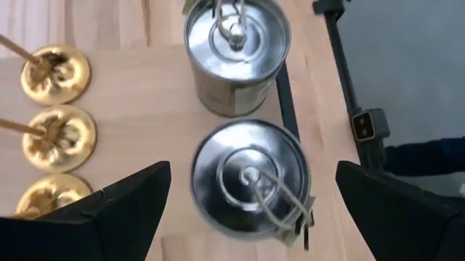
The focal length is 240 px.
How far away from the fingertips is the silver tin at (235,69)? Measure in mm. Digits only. 83
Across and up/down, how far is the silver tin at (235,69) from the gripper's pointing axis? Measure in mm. 10 left / 41 up
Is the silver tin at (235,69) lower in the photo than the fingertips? no
